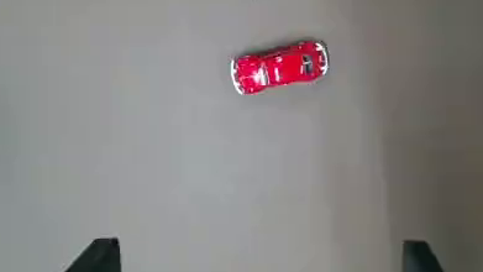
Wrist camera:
1. pointing at the car: required horizontal and vertical move
[cm] Answer in a sentence.
Correction is 1.7cm to the right and 3.4cm up.
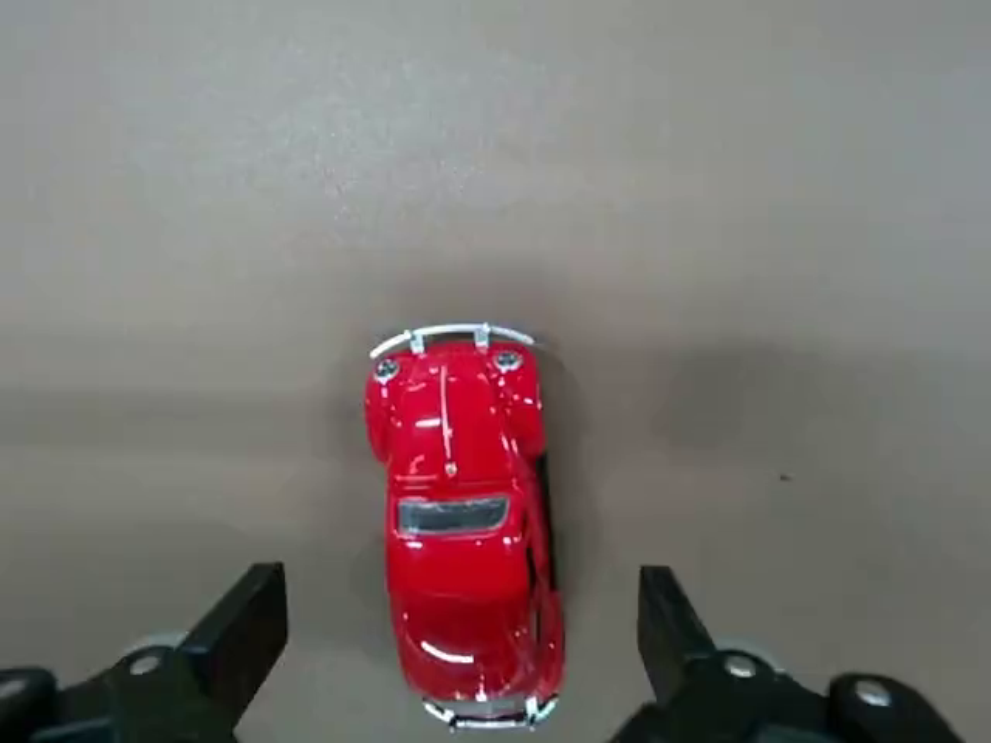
2. pointing at the car: required horizontal and vertical move
[cm] Answer in a sentence.
Correction is 0.3cm to the left and 4.9cm up.
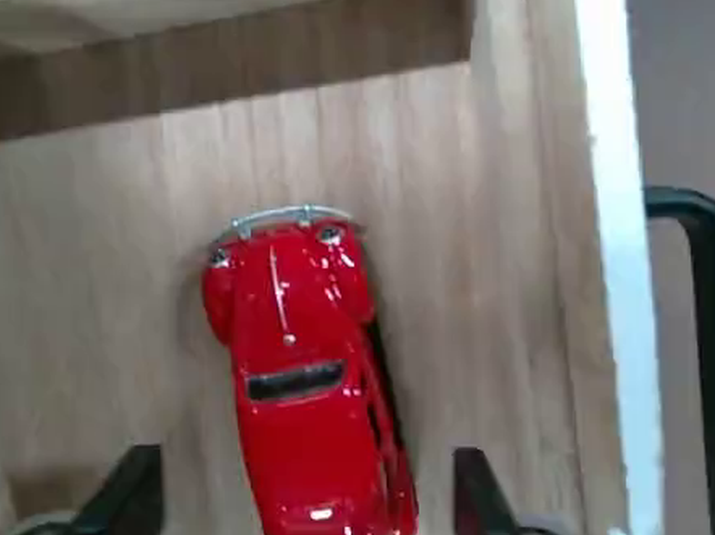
3. pointing at the car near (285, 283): required horizontal and vertical move
[cm] Answer in a sentence.
Correction is 0.8cm to the left and 4.3cm up.
